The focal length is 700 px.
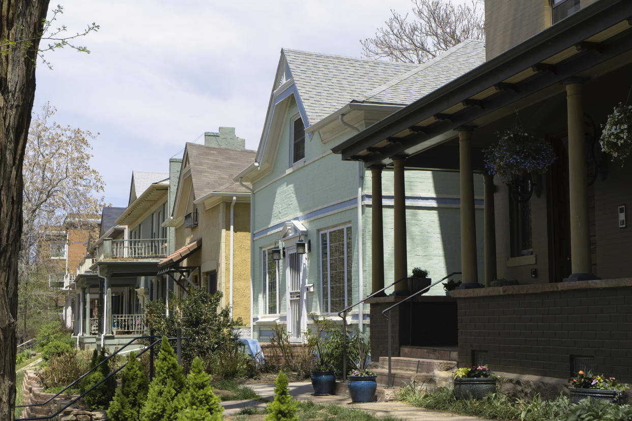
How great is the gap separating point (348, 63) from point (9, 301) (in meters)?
14.3

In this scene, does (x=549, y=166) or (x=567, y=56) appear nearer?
(x=567, y=56)

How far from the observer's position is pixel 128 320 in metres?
28.6

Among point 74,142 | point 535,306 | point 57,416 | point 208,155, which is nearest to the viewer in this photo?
point 535,306

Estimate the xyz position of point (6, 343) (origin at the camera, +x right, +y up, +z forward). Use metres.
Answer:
(-2.24, -0.96, 5.08)

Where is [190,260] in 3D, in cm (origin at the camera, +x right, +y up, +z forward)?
(-466, -184, 2602)

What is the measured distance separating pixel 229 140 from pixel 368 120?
1804 cm

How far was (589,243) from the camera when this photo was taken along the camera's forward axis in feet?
25.5

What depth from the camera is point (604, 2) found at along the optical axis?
6.96 meters

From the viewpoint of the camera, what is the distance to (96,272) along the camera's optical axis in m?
33.4

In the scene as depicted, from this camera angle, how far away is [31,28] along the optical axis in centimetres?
536

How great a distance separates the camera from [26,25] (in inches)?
209

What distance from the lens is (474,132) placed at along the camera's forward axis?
11633 millimetres

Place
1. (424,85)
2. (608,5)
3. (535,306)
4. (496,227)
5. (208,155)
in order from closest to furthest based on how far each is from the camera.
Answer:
(608,5), (535,306), (496,227), (424,85), (208,155)

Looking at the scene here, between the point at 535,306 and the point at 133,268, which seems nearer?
the point at 535,306

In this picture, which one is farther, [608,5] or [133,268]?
[133,268]

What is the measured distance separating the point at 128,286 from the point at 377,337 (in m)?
30.0

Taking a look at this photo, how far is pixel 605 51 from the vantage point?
7582 mm

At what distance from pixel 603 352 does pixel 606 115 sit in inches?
164

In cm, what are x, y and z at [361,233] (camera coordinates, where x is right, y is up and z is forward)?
(92, -47, 1424)

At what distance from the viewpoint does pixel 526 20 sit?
464 inches

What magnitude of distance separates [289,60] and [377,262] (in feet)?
24.2

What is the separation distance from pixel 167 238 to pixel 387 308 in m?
20.7
